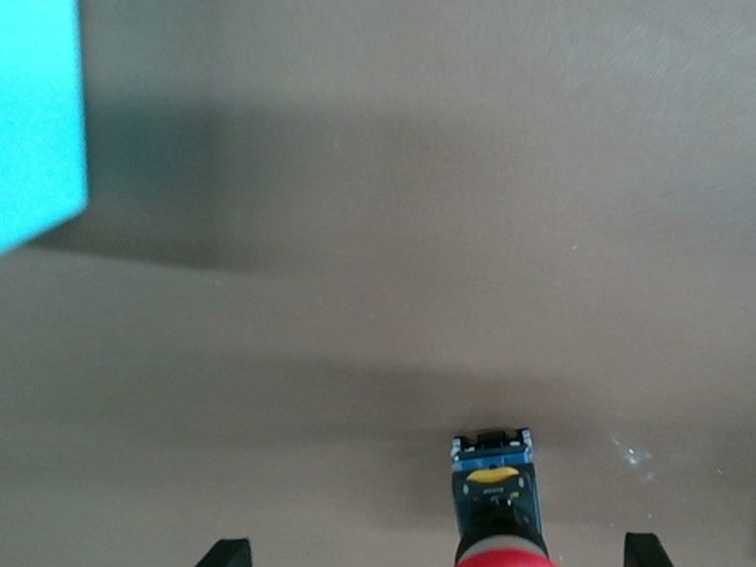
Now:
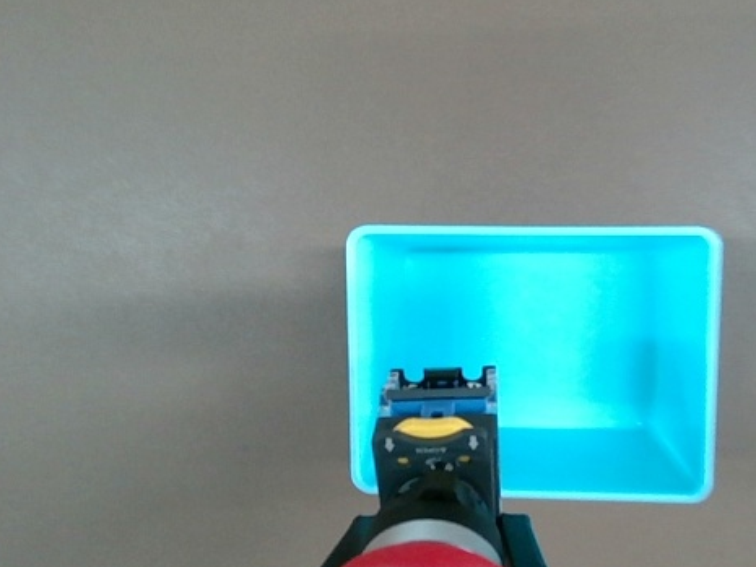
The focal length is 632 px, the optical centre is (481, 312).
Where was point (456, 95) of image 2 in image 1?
out of view
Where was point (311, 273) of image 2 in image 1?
out of view
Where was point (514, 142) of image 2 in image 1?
out of view
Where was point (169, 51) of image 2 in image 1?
out of view
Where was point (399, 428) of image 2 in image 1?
moved
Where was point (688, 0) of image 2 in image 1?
out of view
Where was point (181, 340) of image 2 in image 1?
out of view
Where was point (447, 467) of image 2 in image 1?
moved
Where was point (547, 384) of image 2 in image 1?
out of view
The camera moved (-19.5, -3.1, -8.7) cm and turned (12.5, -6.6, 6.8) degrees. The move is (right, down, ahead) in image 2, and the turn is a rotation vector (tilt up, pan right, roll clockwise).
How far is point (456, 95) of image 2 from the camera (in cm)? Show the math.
In image 1: out of view, so can't triangulate
Estimated depth ≈ 30.1 cm
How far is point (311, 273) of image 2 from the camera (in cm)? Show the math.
In image 1: out of view, so can't triangulate
Estimated depth ≈ 31.5 cm
